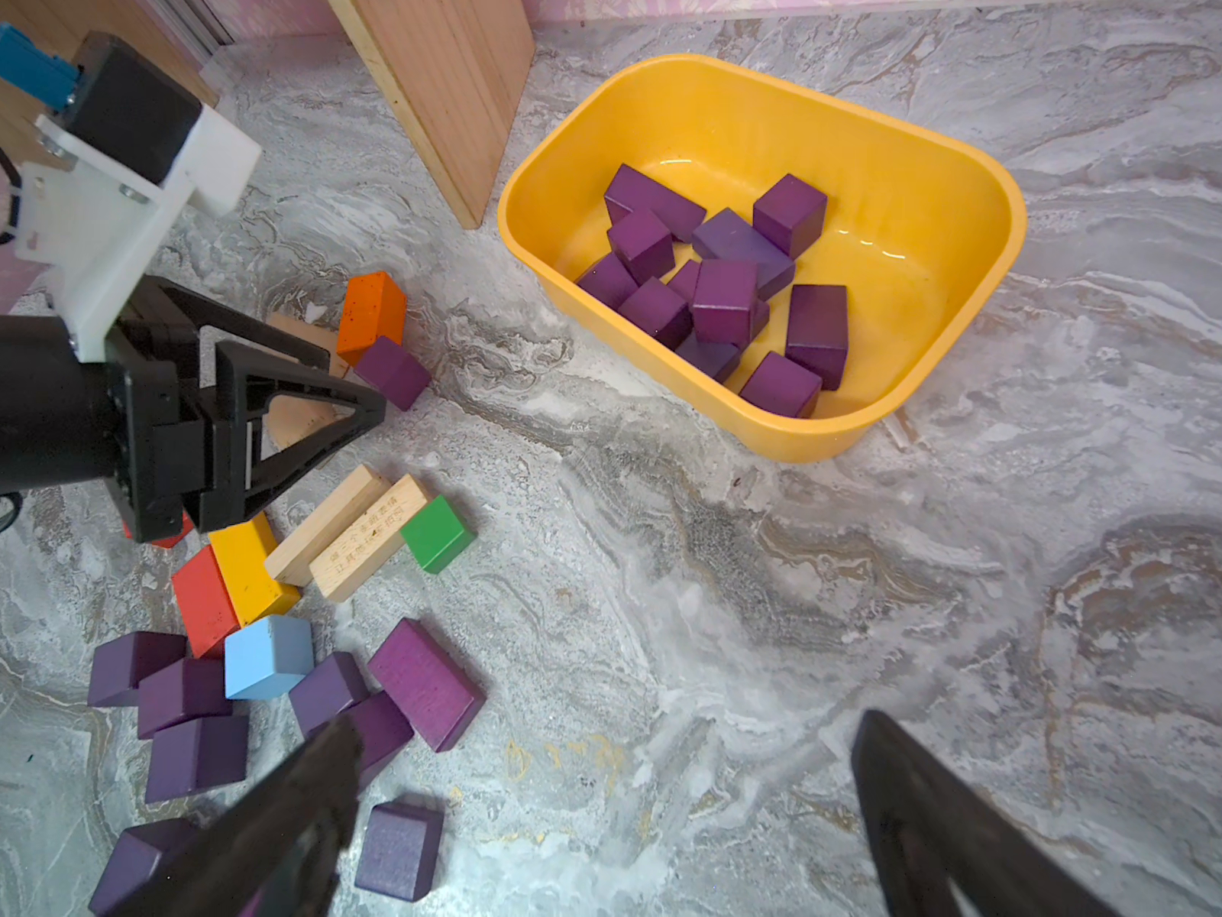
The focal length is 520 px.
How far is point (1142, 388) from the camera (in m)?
0.243
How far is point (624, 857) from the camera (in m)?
0.222
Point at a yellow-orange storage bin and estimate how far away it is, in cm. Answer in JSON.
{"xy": [921, 240], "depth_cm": 27.8}
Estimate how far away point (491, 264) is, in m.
0.378
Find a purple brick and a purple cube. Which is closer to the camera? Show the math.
Purple brick: pixel (438, 695), depth: about 25.3 cm
Purple cube: pixel (132, 657), depth: about 28.6 cm
Depths: 25.3 < 28.6
Closer: purple brick
